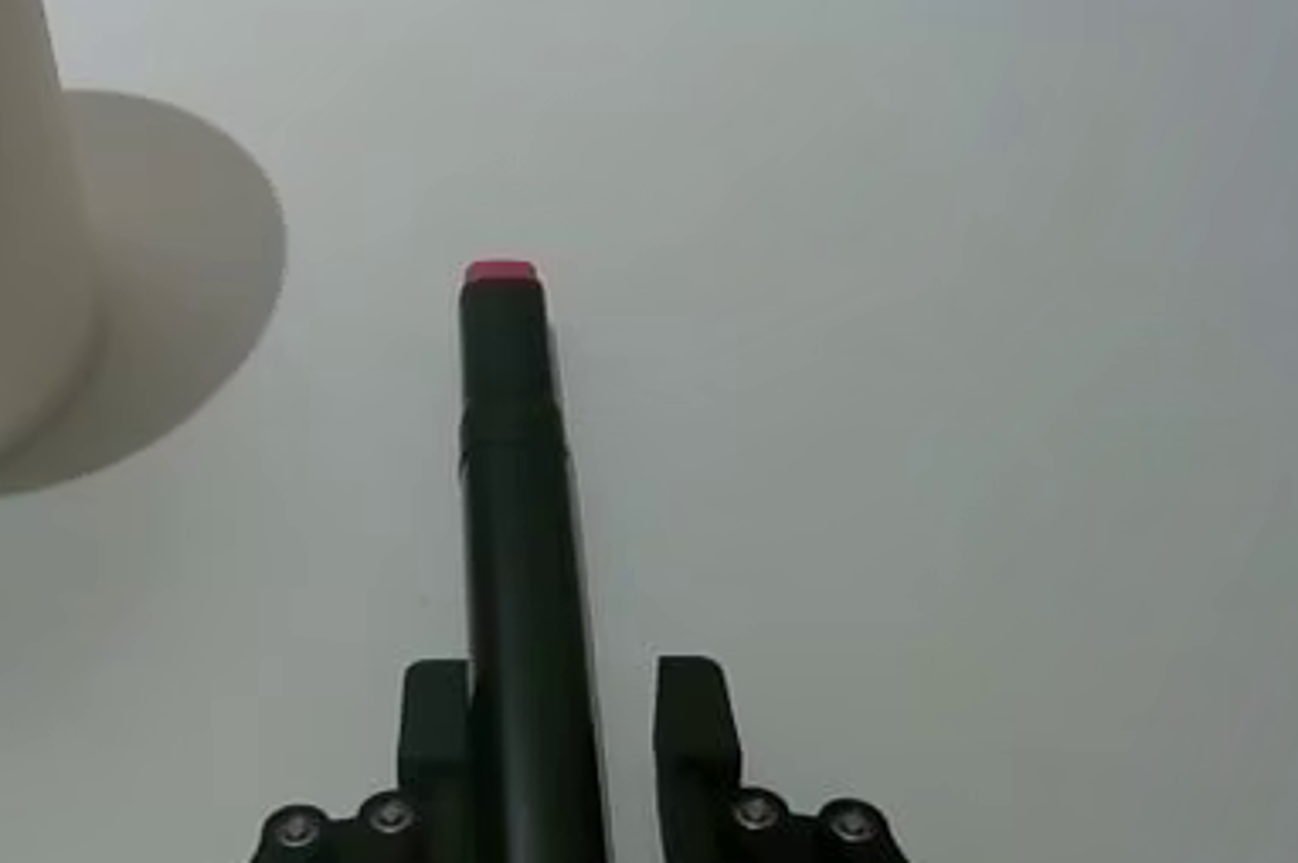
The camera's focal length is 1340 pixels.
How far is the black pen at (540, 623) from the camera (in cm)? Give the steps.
Actual size: about 1.5 cm
Endpoints: (471, 628), (586, 620)
Size in pixels = sqrt((586 - 471)^2 + (628 - 620)^2) = 115 px
Depth = focal length * actual size / size in pixels = 1340 * 1.5 / 115 = 17.5 cm
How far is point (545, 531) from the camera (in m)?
0.18
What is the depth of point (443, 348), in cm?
21.7
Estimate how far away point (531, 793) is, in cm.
16.0
